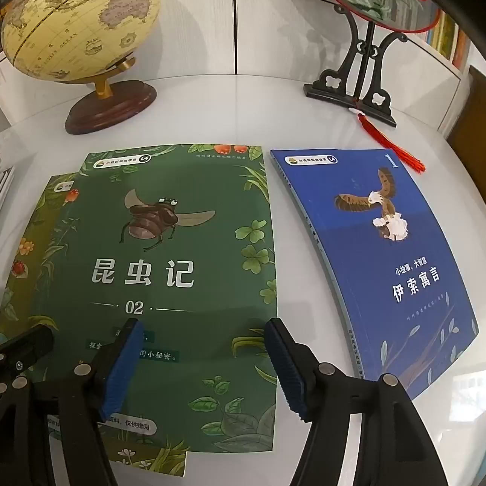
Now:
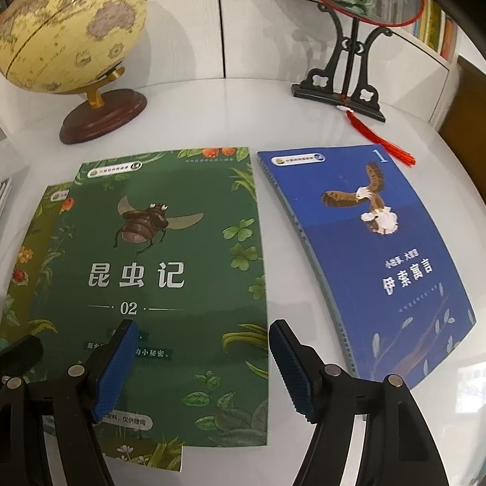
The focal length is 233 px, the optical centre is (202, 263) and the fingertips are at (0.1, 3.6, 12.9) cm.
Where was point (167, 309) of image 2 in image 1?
[175, 310]
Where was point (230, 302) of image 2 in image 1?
[241, 305]
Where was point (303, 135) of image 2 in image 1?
[314, 136]
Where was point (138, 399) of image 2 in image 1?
[141, 402]
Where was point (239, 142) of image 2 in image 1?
[251, 140]
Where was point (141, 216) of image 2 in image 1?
[150, 211]
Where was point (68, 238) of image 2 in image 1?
[71, 231]
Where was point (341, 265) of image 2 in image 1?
[353, 270]
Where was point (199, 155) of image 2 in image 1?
[211, 151]
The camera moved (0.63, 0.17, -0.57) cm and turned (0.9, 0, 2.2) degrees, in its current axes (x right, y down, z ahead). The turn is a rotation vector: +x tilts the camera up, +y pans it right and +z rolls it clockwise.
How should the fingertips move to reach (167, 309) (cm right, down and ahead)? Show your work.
Match in image 1: (175, 310)
Lens distortion: small
Without the rotation = (175, 310) rotated by (-0.9, 0, -2.2) degrees = (177, 315)
Parallax in x = 177 - 167 = 10 px
Pixels from centre = 177 - 202 = -25 px
Depth = (focal length · move right - pixels from centre · move ahead) / parallax = (233 · 0.63 - (-25) · (-0.57)) / 10 = (146.79 - 14.25) / 10 = 132.54 / 10 = 13.3 cm
Right of the camera = (x - centre x) · depth / focal length = (167 - 202) · 13.3 / 233 = -2.0 cm
Down from the camera = (y - centre y) · depth / focal length = (309 - 263) · 13.3 / 233 = 2.6 cm
From the fingertips = (right, down, depth) - fingertips = (-2.0, 2.6, 13.3) - (0.1, 3.6, 12.9) = (-2.1, -1.0, 0.4) cm
Would closing now pinch that exact spot? maybe
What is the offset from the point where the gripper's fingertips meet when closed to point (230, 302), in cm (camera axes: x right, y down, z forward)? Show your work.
Match in image 1: (241, 305)
Lens distortion: small
Without the rotation = (241, 305) rotated by (-0.9, 0, -2.2) degrees = (243, 307)
Parallax in x = 243 - 230 = 13 px
Pixels from centre = 243 - 202 = 41 px
Depth = (focal length · move right - pixels from centre · move ahead) / parallax = (233 · 0.63 - 41 · (-0.57)) / 13 = (146.79 - (-23.37)) / 13 = 170.16 / 13 = 13.1 cm
Right of the camera = (x - centre x) · depth / focal length = (230 - 202) · 13.1 / 233 = 1.6 cm
Down from the camera = (y - centre y) · depth / focal length = (302 - 263) · 13.1 / 233 = 2.2 cm
From the fingertips = (right, down, depth) - fingertips = (1.6, 2.2, 13.1) - (0.1, 3.6, 12.9) = (1.5, -1.4, 0.2) cm
Would closing now pinch that exact spot? maybe
